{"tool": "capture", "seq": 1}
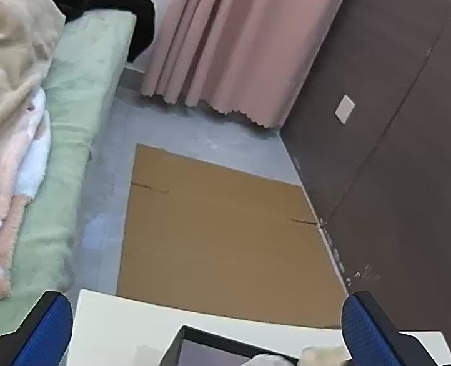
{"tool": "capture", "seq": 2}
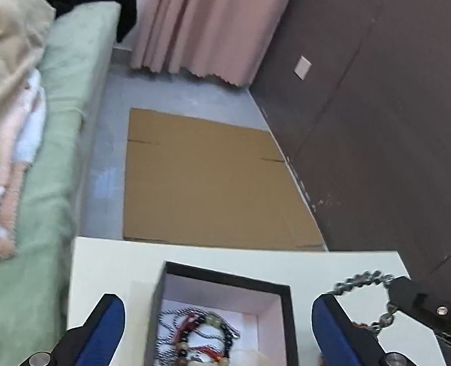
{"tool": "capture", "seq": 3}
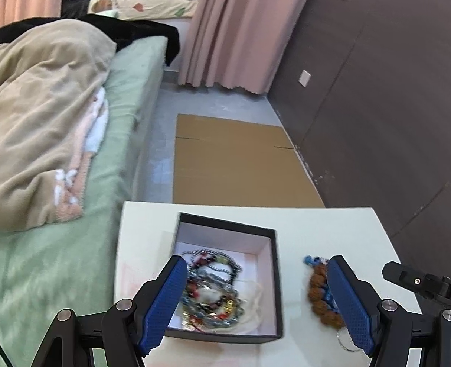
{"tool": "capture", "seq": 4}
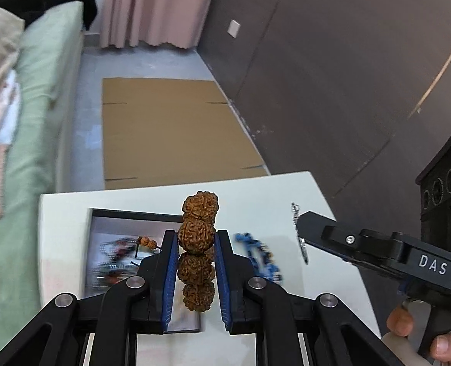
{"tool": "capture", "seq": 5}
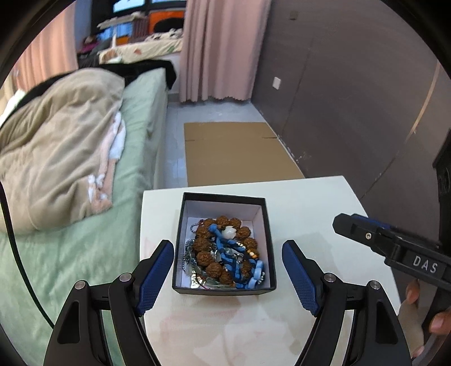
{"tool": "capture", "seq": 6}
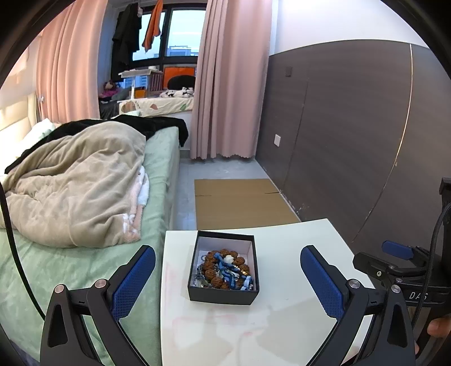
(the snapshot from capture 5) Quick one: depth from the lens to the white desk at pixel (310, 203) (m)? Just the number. 0.30
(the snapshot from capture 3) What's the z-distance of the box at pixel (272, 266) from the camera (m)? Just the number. 0.21
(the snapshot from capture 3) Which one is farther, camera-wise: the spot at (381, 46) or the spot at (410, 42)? spot at (381, 46)
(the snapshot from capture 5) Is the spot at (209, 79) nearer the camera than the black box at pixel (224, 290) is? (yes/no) no
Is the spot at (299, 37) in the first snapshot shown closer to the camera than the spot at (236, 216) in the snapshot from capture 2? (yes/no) no
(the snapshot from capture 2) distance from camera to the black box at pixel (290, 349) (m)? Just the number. 0.20
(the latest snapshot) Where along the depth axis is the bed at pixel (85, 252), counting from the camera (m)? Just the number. 0.27
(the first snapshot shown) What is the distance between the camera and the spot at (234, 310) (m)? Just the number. 0.93
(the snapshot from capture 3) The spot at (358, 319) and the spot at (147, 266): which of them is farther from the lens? spot at (147, 266)
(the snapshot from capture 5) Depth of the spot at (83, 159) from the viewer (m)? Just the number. 0.26
